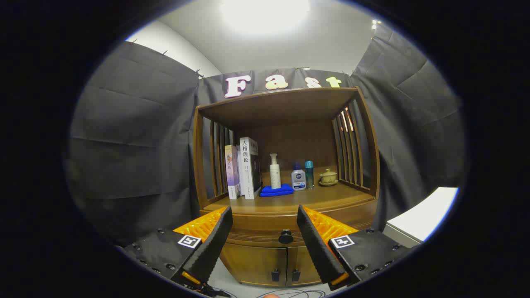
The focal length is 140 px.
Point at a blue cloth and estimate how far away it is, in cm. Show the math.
Location: (286, 191)
Endpoints: (261, 192), (292, 188)
Size in pixels = √((292 − 261)² + (192 − 188)²) = 31 px
Physical size ≈ 12.2 cm
Depth = focal length × physical size / size in pixels = 140 × 12.2 / 31 = 55.1 cm
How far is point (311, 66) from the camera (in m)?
1.83
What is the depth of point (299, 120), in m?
0.63
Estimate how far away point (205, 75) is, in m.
1.36
